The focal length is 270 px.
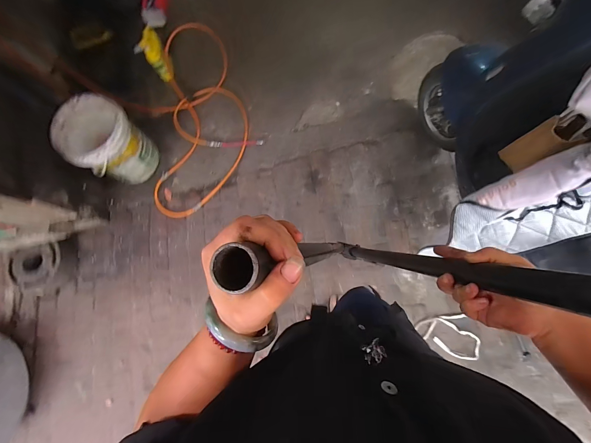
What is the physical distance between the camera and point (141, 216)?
138.7 cm

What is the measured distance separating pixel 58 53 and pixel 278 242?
1819 millimetres

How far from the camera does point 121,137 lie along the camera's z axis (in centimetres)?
113.4

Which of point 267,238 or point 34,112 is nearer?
point 267,238

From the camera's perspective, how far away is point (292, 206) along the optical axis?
138.0cm

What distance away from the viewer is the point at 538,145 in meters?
0.787

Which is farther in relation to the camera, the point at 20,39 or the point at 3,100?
the point at 20,39

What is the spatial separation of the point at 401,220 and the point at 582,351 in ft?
3.626

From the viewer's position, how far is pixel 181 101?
1.458m

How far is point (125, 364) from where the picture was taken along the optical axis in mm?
1268

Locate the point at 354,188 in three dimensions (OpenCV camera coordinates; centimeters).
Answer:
(30.1, -17.0, 137.1)

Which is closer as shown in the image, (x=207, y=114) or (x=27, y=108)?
(x=27, y=108)

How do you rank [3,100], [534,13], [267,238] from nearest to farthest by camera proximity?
[267,238], [534,13], [3,100]

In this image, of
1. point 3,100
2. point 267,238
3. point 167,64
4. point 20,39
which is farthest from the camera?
point 167,64

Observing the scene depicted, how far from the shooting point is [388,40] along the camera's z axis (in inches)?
59.98

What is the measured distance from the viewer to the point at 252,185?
141.8cm

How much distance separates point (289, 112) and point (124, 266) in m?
1.185

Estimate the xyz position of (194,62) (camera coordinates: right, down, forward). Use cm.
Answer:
(-55.3, -87.5, 146.2)

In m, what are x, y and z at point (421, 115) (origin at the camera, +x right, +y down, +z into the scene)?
(0.652, -0.546, 1.376)

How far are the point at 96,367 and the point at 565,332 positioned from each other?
165.4 cm

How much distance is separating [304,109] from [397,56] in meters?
0.629

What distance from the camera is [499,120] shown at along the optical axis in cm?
86.4

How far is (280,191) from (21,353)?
138.8 centimetres
